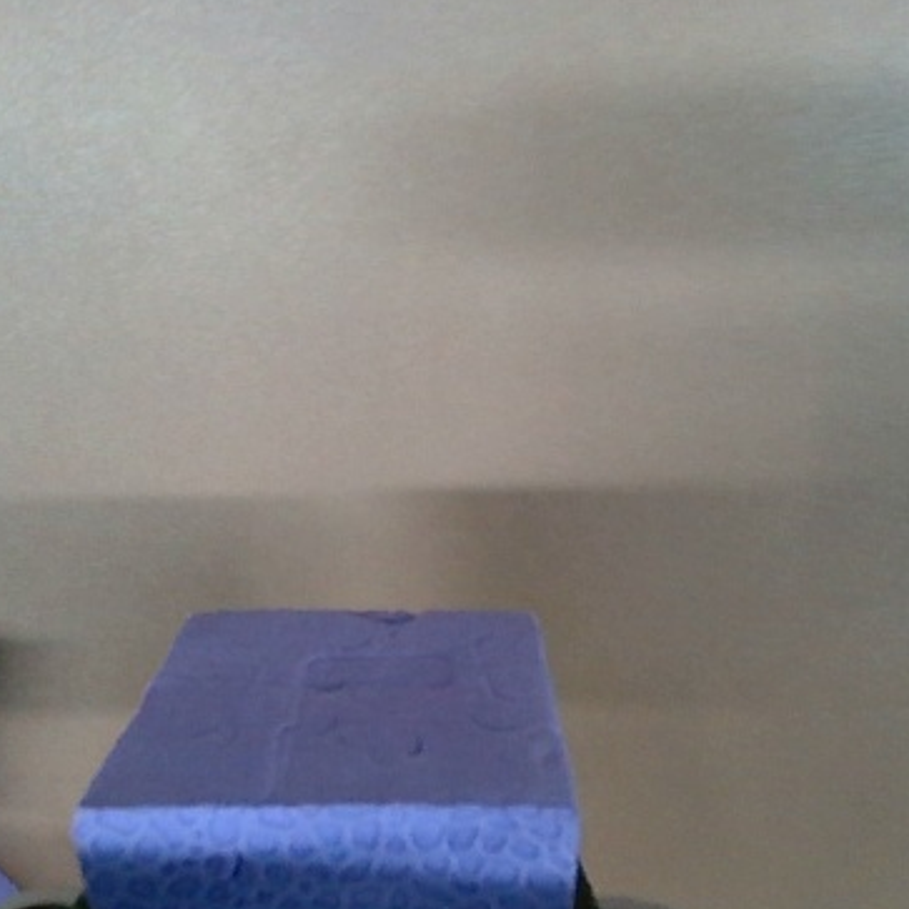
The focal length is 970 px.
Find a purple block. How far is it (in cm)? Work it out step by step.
Location: (326, 832)
Edge pixels: (78, 850), (576, 854)
Size in pixels = √((576 - 78)² + (854 - 850)²) = 498 px
Real size ≈ 6.0 cm
Depth = focal length × real size / size in pixels = 970 × 6.0 / 498 = 11.7 cm
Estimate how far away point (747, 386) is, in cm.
23.1
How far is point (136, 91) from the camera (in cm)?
21.5
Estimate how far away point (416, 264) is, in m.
0.225
